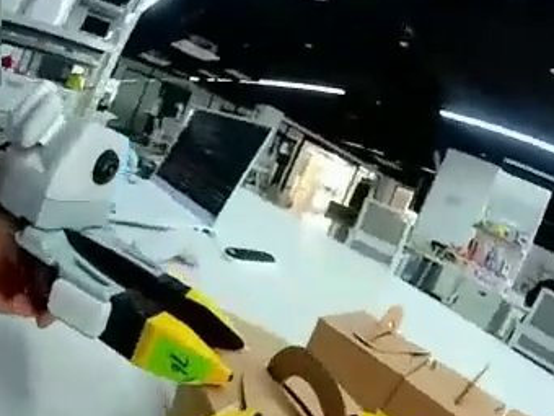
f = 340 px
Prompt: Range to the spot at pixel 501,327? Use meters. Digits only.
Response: 2.649

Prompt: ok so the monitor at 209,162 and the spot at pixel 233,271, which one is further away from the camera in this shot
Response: monitor at 209,162

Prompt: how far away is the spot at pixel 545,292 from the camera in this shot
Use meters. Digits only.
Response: 1.832

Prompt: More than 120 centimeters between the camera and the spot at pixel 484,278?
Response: Yes

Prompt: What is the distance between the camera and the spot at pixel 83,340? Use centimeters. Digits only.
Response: 24.8

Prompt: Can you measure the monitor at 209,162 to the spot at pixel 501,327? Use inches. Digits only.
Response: 126.0

